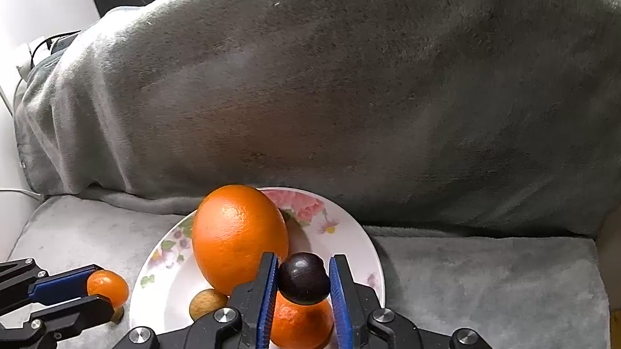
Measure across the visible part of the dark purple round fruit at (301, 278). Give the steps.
Actual size ≈ 2.4 cm
Edge pixels: (292, 254), (311, 305)
Size in the image = √((311 - 292)² + (305 - 254)²) = 54 px
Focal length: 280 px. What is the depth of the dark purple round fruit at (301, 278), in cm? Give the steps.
Depth = focal length · actual size / size in the image = 280 · 2.4 / 54 = 12.4 cm
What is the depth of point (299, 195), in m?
0.209
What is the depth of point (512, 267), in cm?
15.1
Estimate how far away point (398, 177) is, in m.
0.171
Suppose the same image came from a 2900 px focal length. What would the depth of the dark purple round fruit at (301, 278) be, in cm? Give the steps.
Depth = focal length · actual size / size in the image = 2900 · 2.4 / 54 = 128.9 cm
